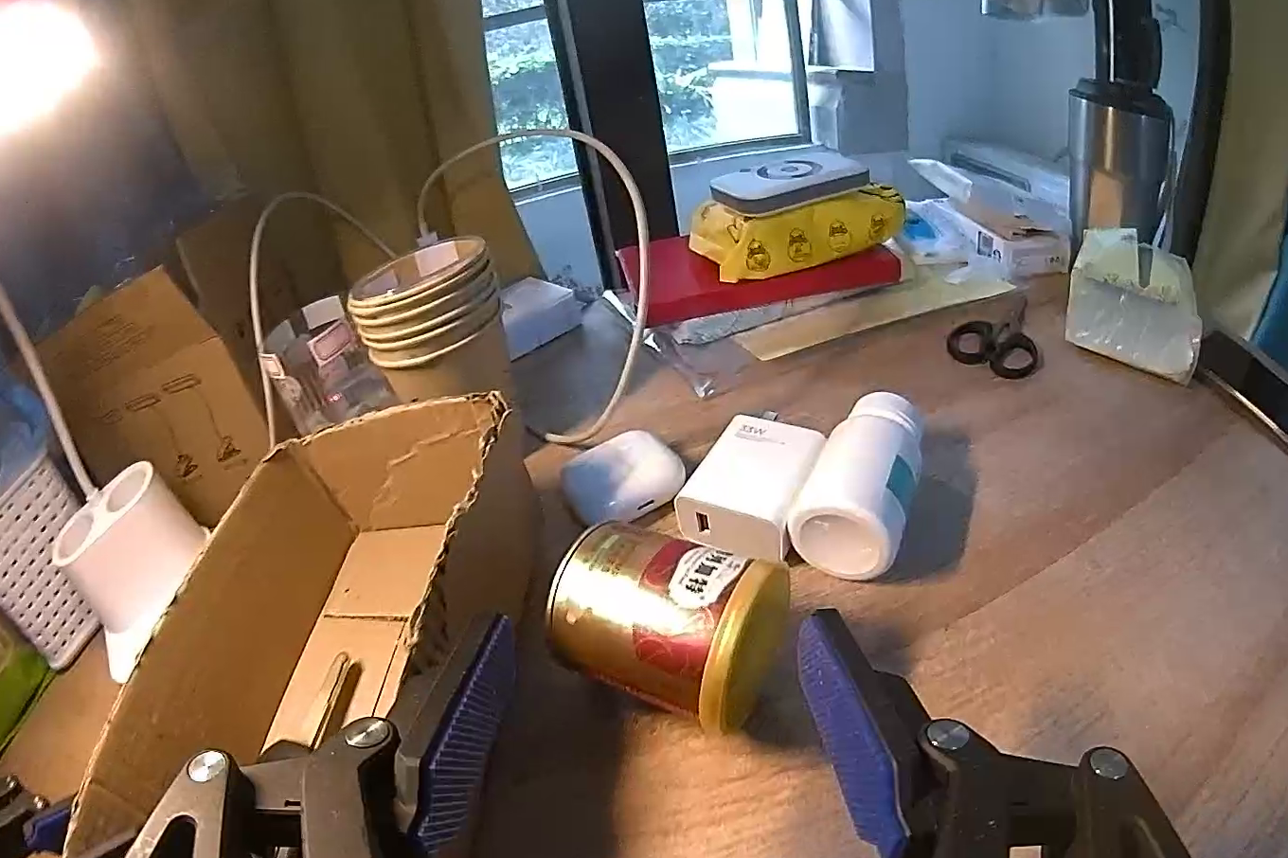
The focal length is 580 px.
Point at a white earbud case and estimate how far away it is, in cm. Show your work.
Position in the image: (623, 476)
Endpoints: (569, 505), (675, 453)
Size in pixels = sqrt((675 - 569)^2 + (505 - 453)^2) = 118 px
Actual size ≈ 5.2 cm
Distance = focal length * actual size / size in pixels = 580 * 5.2 / 118 = 25.6 cm
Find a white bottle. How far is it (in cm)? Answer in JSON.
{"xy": [860, 486], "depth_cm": 19.7}
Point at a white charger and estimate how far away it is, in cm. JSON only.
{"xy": [746, 486], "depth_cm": 22.8}
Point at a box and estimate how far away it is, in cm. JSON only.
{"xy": [221, 633], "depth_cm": 18.4}
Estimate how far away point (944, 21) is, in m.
1.525
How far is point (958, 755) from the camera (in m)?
0.068
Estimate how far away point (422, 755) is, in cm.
7.1
